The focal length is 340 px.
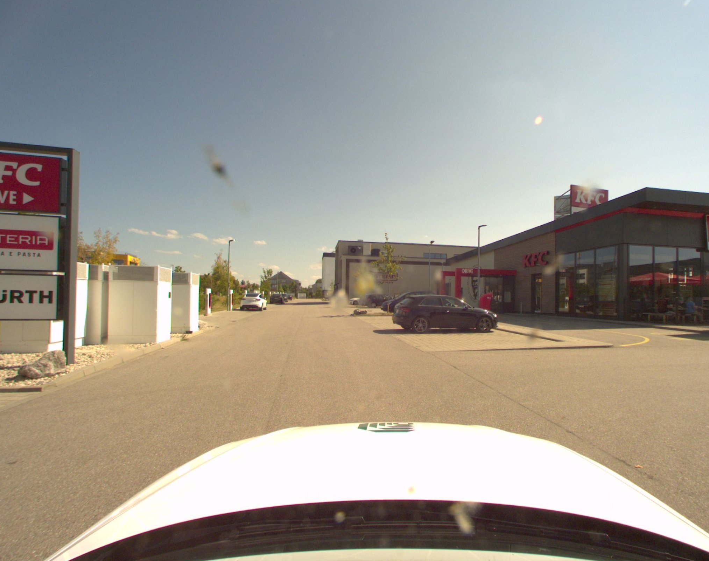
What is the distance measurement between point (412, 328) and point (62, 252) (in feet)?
31.7

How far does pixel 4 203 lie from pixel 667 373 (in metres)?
13.3

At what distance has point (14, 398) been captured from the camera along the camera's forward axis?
559 centimetres

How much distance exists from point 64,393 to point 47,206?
384 centimetres

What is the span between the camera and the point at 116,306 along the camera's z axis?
405 inches

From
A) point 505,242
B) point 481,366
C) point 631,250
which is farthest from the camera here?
point 505,242

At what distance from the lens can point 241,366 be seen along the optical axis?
7.47m

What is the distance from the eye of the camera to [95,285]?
10233 millimetres

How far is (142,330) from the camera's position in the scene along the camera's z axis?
10.3 metres

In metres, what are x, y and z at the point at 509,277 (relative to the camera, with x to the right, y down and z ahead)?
(12.54, -0.20, 26.35)

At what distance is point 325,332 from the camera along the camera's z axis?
13.2 m

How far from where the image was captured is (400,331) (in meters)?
13.1

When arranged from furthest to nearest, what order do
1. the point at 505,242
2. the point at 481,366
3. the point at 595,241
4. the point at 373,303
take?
the point at 373,303
the point at 505,242
the point at 595,241
the point at 481,366

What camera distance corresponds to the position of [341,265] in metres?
52.5

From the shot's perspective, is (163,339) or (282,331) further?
(282,331)

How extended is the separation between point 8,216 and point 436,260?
47.7m

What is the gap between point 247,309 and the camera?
31.2m

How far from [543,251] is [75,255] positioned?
976 inches

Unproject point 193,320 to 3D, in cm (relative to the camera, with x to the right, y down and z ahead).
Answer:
(-609, 152, 1349)

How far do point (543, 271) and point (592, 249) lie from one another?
167 inches

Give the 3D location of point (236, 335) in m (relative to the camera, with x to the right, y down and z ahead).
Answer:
(-4.46, 2.11, 13.35)

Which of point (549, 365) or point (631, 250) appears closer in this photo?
point (549, 365)

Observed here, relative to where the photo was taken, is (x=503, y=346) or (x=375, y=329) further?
(x=375, y=329)
